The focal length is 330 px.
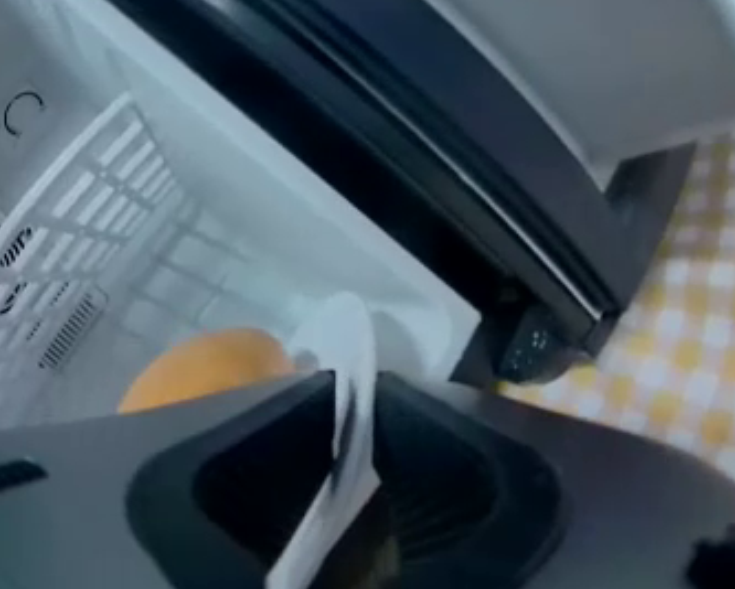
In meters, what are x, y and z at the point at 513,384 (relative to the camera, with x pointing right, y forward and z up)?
(0.070, 0.159, -0.046)

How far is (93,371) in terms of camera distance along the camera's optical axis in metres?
0.249

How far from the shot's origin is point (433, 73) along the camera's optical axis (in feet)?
0.237

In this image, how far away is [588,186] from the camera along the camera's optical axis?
0.307ft

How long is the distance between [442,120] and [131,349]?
307 mm

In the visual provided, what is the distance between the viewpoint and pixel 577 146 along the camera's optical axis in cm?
9.3

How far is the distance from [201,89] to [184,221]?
205 millimetres

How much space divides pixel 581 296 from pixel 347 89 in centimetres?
11.1

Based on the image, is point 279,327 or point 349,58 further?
point 279,327

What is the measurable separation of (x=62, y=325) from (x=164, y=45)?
270 millimetres

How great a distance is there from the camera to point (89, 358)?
0.810 feet

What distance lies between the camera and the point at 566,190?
0.303 ft

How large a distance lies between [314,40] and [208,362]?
0.396 ft

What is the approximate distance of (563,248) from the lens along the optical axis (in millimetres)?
102

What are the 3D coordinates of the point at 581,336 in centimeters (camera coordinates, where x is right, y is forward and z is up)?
(8.8, 12.9, -2.1)

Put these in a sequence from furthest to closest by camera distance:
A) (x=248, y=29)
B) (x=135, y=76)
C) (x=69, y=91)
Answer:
(x=69, y=91) → (x=135, y=76) → (x=248, y=29)

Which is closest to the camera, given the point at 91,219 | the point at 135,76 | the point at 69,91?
the point at 135,76

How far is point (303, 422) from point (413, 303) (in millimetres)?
77

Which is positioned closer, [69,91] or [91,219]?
[91,219]

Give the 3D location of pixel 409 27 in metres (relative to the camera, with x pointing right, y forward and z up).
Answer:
(0.012, 0.066, 0.067)

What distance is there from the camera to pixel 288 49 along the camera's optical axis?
0.068 metres

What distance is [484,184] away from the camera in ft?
0.298

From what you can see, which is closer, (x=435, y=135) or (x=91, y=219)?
(x=435, y=135)
